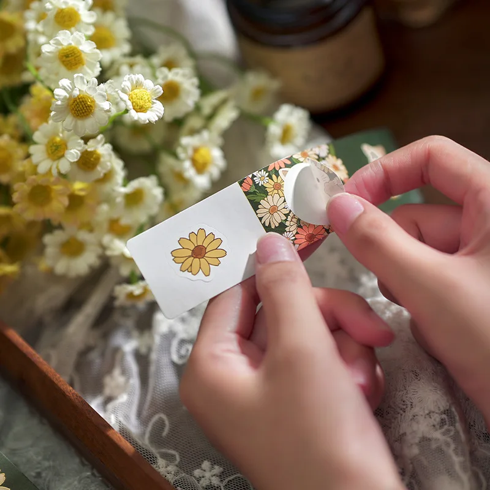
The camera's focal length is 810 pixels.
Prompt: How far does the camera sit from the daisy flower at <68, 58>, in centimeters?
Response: 29.9 cm.

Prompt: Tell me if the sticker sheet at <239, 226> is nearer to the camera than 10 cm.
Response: No.

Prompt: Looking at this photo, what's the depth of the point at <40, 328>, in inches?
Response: 14.8 in.

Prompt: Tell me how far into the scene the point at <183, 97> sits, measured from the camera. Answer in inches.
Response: 13.4 in.

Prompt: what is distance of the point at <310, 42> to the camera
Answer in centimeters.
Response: 40.1 cm.

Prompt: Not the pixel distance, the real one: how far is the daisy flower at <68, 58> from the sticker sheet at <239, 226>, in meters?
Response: 0.088 m.

